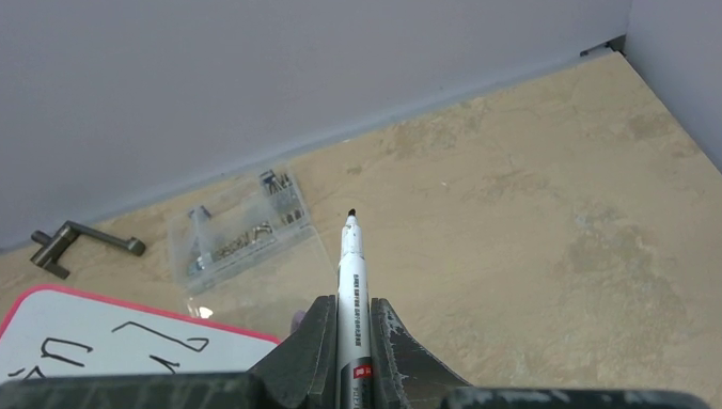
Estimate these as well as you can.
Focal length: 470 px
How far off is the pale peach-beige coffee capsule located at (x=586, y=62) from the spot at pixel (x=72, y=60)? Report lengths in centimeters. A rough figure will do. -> This photo doesn't show any pale peach-beige coffee capsule.
